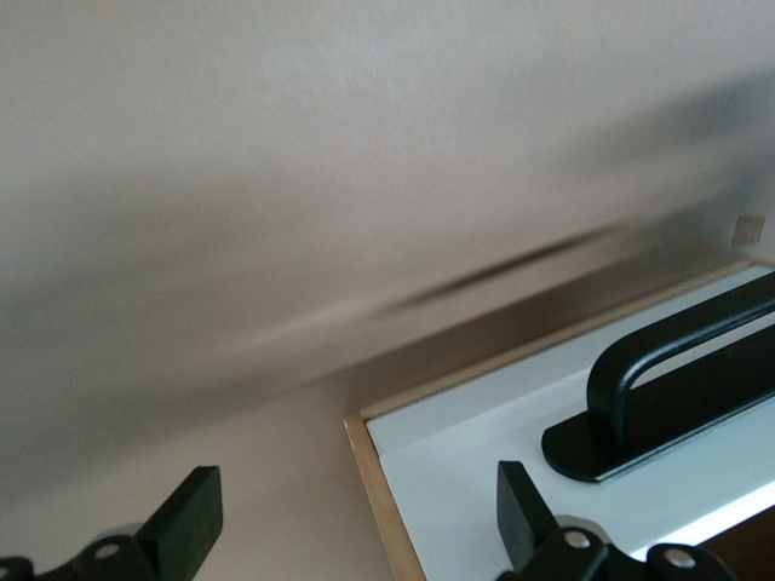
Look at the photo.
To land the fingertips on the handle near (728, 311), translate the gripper 16.8 centimeters right, 5.0 centimeters up and 5.9 centimeters forward.
